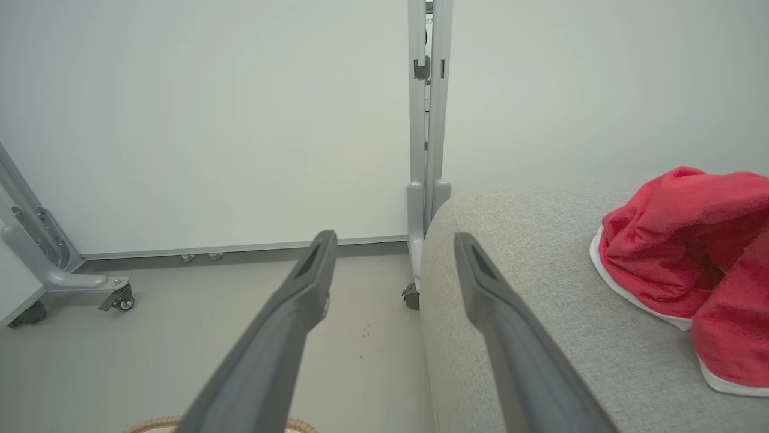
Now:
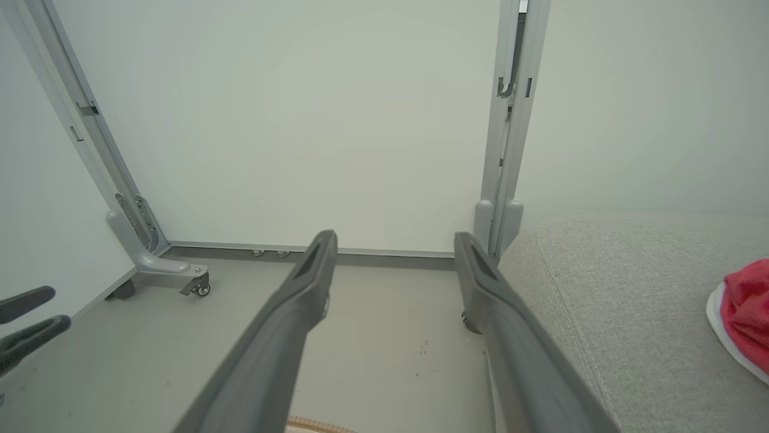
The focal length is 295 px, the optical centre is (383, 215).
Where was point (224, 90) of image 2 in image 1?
[127, 81]
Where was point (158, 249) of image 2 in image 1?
[71, 265]
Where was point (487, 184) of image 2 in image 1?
[415, 167]
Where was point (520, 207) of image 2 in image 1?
[448, 185]
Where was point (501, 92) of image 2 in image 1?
[417, 75]
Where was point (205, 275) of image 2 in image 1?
[127, 287]
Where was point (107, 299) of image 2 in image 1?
[12, 326]
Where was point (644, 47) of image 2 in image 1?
[541, 28]
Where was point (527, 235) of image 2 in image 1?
[445, 206]
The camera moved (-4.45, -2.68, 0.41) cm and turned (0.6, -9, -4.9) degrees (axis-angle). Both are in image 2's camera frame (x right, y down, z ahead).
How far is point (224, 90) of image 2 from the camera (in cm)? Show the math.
In image 1: (127, 81)
Lens distortion: too large to triangulate
Estimated depth ≈ 65.3 cm
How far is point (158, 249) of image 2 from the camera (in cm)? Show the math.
In image 1: (71, 265)
Lens distortion: too large to triangulate
Estimated depth ≈ 89.7 cm
